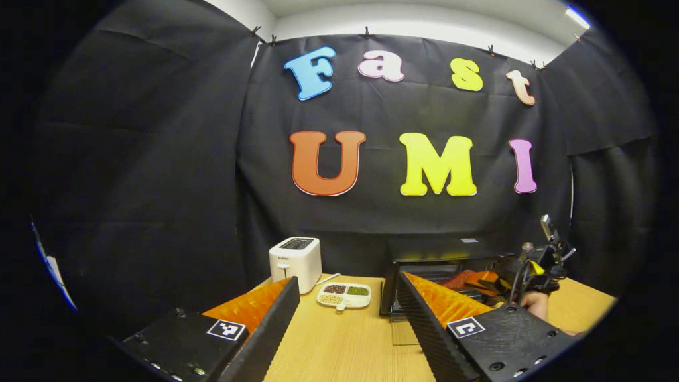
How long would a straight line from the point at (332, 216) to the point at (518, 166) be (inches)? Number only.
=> 34.0
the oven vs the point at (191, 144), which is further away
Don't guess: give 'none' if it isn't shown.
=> point at (191, 144)
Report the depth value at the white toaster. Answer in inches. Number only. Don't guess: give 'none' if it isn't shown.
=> 21.1
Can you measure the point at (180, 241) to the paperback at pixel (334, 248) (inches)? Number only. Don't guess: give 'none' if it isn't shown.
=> none
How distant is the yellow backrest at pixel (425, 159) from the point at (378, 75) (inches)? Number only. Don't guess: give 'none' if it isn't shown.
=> none
